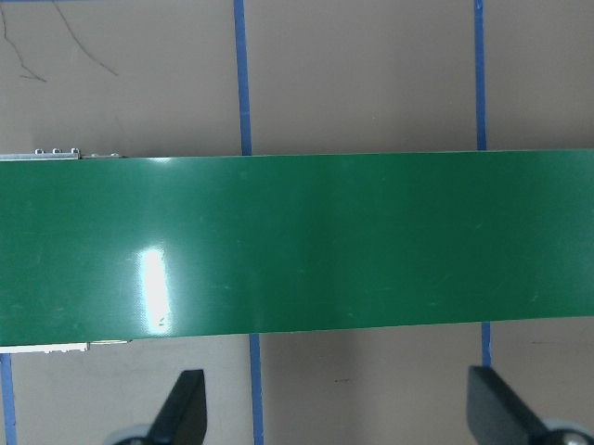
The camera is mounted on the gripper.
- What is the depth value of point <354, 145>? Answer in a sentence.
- Point <354, 145> lies at roughly 432 millimetres from the camera.
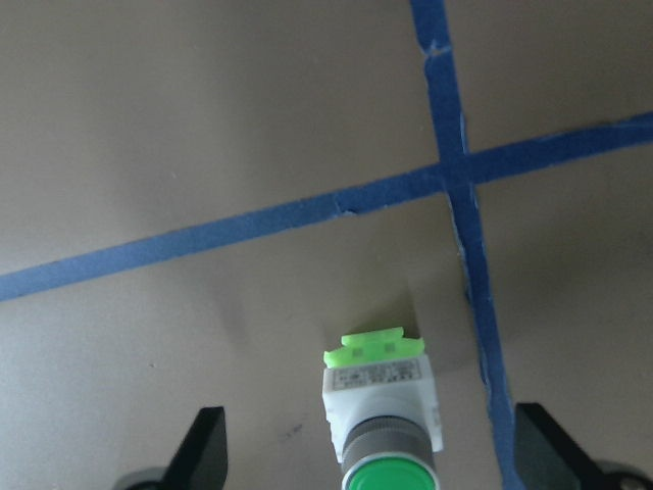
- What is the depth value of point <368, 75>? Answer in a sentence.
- Point <368, 75> lies at roughly 153 millimetres from the camera.
